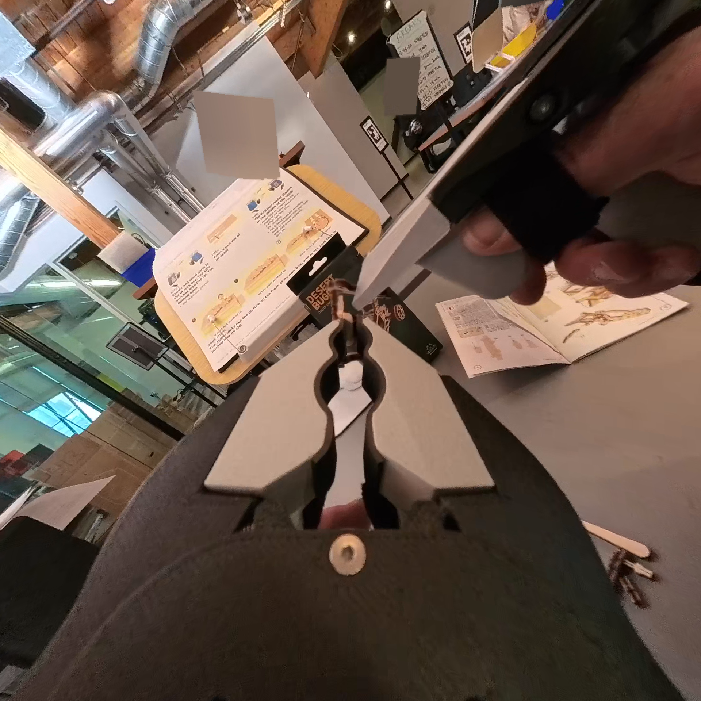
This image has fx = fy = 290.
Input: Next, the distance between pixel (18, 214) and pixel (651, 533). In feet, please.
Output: 13.9ft
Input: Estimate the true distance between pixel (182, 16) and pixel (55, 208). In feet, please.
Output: 6.2ft
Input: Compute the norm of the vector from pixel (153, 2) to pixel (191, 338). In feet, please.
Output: 11.7ft
